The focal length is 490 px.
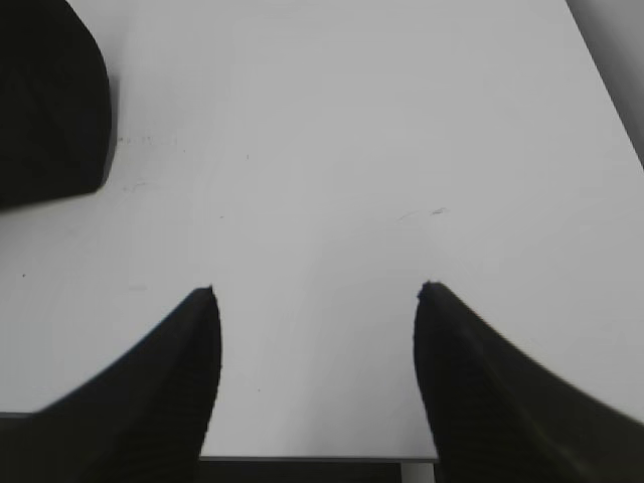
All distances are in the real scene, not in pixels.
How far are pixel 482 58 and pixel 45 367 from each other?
0.450 metres

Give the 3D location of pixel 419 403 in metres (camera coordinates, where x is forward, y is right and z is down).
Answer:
(0.311, 0.060, 0.113)

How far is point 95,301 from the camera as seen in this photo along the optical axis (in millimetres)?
358

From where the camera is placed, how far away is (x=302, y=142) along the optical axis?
43.2 cm

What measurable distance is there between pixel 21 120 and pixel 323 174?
222mm

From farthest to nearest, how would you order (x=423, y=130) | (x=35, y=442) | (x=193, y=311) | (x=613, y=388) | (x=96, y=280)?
(x=423, y=130) → (x=96, y=280) → (x=613, y=388) → (x=193, y=311) → (x=35, y=442)

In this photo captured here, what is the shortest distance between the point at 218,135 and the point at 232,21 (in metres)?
0.160

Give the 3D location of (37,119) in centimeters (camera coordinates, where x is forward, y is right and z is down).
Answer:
(35.0, -20.1, -7.3)

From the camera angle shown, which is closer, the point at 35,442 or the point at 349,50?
the point at 35,442

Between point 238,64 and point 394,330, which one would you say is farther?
point 238,64

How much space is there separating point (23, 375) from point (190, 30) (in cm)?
36.3

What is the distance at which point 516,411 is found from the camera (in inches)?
2.76

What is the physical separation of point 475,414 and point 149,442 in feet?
0.172

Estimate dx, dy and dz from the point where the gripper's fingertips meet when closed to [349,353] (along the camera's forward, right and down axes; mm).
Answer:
(209, 18, 62)

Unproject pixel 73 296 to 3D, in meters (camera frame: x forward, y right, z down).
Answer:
(0.361, -0.181, 0.053)

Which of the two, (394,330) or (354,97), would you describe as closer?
(394,330)

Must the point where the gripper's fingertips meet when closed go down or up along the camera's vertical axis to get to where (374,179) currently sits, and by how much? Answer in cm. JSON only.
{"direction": "up", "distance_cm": 6.1}

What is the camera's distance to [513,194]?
0.393 meters

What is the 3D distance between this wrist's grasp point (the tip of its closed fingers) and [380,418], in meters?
0.212

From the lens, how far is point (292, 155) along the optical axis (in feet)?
1.393

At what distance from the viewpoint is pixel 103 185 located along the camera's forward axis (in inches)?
16.38

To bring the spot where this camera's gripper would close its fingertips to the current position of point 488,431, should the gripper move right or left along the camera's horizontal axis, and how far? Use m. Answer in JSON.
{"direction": "right", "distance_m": 0.027}

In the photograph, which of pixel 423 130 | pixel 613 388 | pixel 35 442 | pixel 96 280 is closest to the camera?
pixel 35 442

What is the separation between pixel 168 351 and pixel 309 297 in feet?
0.877

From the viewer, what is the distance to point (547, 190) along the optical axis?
0.394m

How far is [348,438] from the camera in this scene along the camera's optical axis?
0.302m

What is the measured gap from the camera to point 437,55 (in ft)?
1.594
